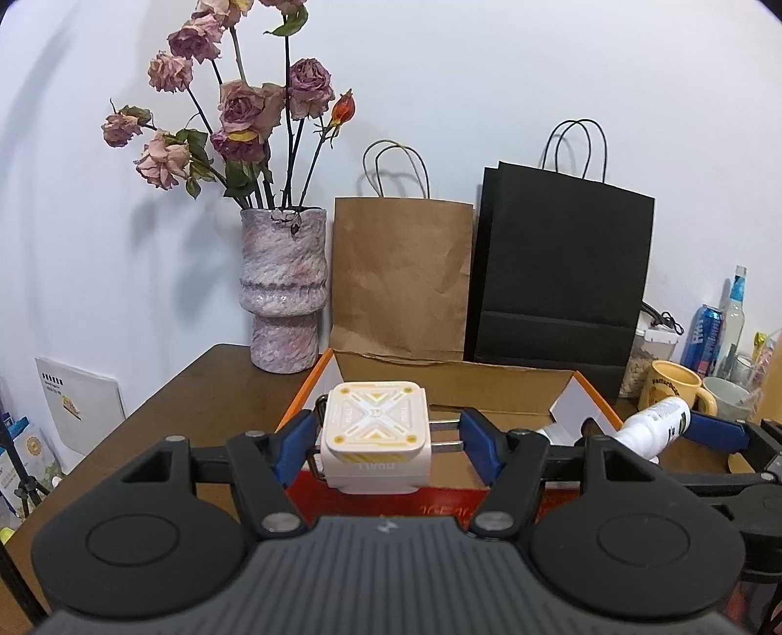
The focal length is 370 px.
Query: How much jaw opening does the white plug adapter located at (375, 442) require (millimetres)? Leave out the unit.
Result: 40
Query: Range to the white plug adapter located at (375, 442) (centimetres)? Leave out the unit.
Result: 12.6
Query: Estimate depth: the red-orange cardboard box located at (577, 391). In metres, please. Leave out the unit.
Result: 0.418
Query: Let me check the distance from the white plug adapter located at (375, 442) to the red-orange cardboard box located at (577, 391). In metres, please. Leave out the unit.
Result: 0.384
